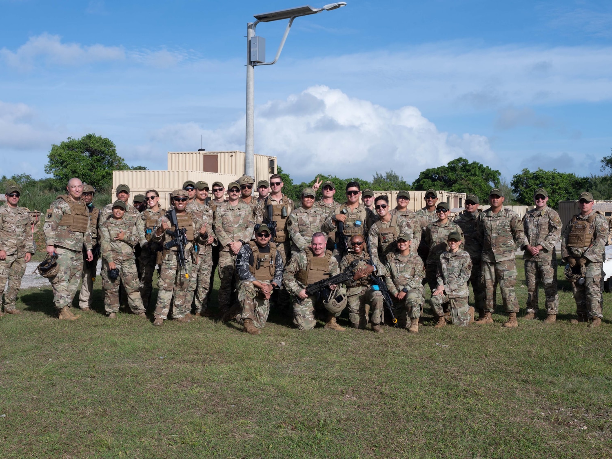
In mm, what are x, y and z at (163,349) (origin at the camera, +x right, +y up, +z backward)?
(-1750, -1481, -7264)

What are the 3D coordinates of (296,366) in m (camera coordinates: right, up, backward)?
(-0.11, -1.53, -6.54)

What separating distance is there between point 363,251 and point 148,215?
3542 mm

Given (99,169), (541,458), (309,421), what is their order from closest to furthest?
1. (541,458)
2. (309,421)
3. (99,169)

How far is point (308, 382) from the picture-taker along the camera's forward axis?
594 cm

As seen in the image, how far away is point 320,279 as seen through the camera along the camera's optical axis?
8.45 meters

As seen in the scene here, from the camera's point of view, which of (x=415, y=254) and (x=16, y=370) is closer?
(x=16, y=370)

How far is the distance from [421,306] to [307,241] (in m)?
1.99

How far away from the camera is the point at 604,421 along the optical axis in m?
4.84

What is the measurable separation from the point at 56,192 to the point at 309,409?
3397 centimetres

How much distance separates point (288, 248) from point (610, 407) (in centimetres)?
550

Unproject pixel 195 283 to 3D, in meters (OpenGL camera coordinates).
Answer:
(-1.71, -0.84, -9.18)

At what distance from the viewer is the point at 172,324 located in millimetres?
8774

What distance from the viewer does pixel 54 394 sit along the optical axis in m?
5.65

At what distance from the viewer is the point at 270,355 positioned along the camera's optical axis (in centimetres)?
693

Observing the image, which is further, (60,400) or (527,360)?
(527,360)

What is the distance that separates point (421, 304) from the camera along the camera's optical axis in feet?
27.4

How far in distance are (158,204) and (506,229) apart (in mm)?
5658

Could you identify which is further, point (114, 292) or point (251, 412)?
point (114, 292)

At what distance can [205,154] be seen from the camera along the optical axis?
29113mm

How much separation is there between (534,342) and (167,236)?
5444 mm

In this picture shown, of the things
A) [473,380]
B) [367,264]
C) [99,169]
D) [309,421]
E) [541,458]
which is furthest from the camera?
[99,169]

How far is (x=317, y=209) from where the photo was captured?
9167mm
